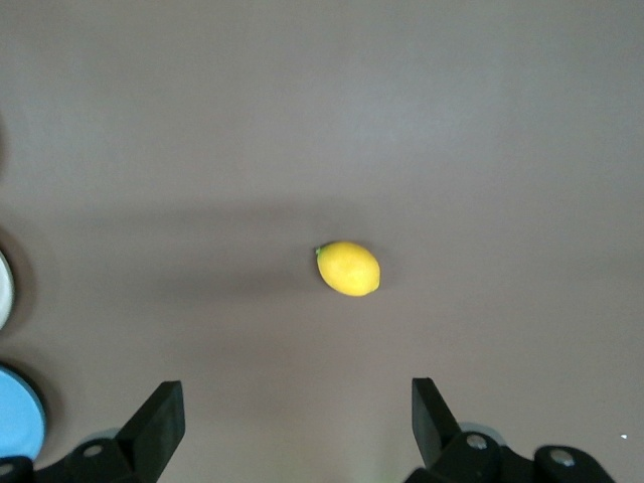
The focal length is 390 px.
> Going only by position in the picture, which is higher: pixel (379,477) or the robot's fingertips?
the robot's fingertips
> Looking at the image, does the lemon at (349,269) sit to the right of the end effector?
yes
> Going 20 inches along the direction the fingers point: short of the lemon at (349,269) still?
no
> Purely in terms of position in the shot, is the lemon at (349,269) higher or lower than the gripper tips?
higher
